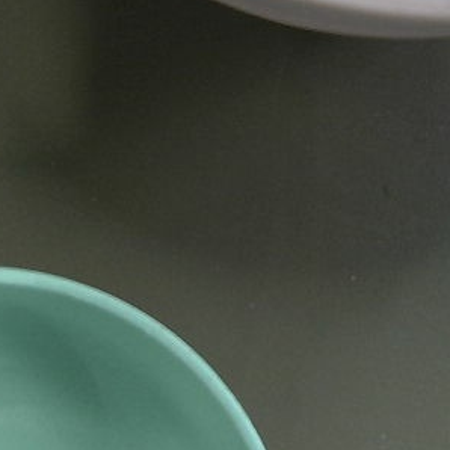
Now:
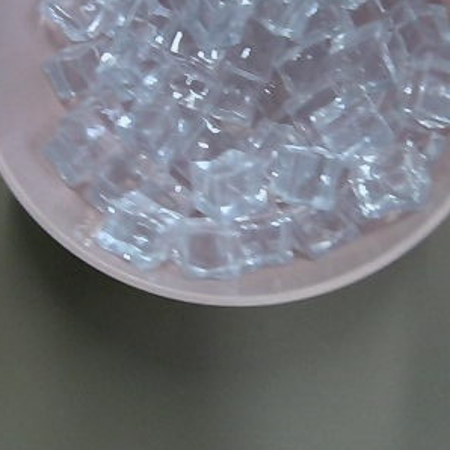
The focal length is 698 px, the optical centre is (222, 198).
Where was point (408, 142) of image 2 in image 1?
out of view
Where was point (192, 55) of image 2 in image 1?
out of view
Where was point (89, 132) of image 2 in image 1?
out of view
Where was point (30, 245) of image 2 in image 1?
out of view
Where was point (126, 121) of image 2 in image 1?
out of view
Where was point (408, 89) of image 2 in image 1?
out of view
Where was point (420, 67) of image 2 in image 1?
out of view
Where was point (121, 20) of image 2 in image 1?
out of view
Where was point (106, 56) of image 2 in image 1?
out of view
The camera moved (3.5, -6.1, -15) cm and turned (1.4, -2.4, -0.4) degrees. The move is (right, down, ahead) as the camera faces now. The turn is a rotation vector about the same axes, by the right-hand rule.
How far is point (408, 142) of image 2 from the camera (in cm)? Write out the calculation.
In image 1: out of view, so can't triangulate
Depth by eye ≈ 27.6 cm
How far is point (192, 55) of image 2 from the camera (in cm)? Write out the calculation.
In image 1: out of view, so can't triangulate
Depth by eye ≈ 30.3 cm
